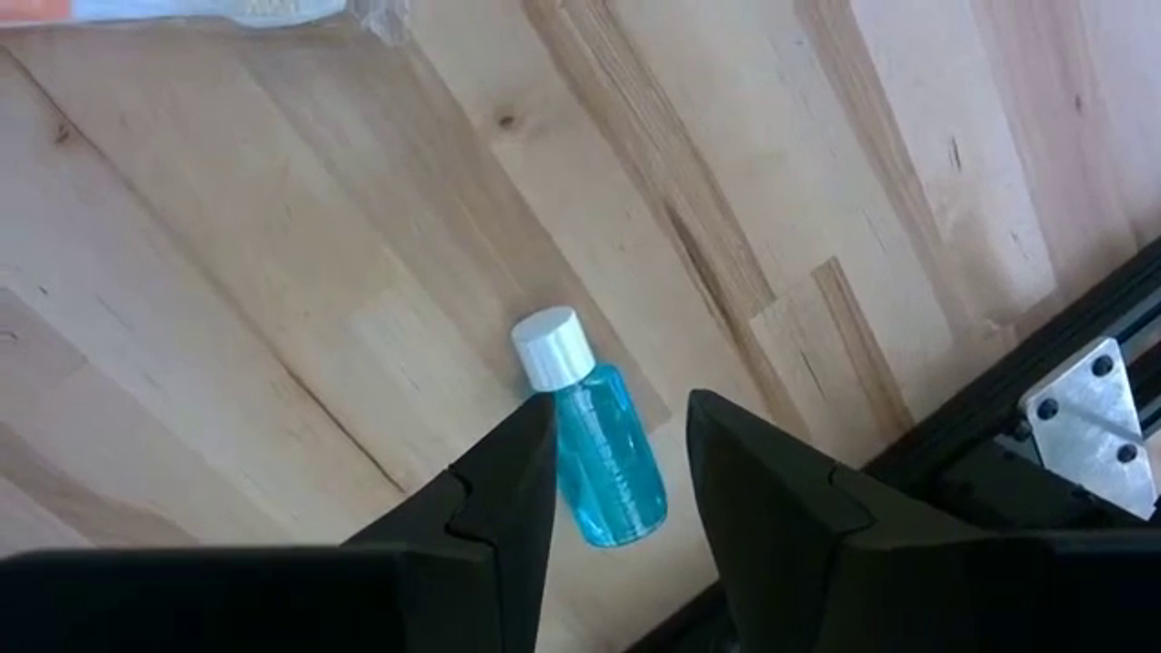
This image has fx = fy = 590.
Let's figure out how wide the white cap is. I need it in cm.
roughly 2.2 centimeters
So how far away from us is the small blue bottle in this picture, in cm?
Around 20.8 centimeters.
